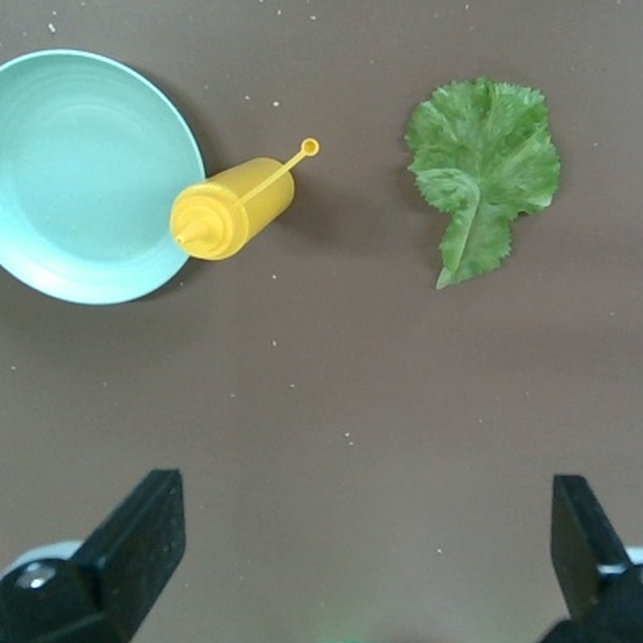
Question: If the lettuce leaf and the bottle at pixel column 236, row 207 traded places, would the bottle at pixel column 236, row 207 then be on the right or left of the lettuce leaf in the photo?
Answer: right

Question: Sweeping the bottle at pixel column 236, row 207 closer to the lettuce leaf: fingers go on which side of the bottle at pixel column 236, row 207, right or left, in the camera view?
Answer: left

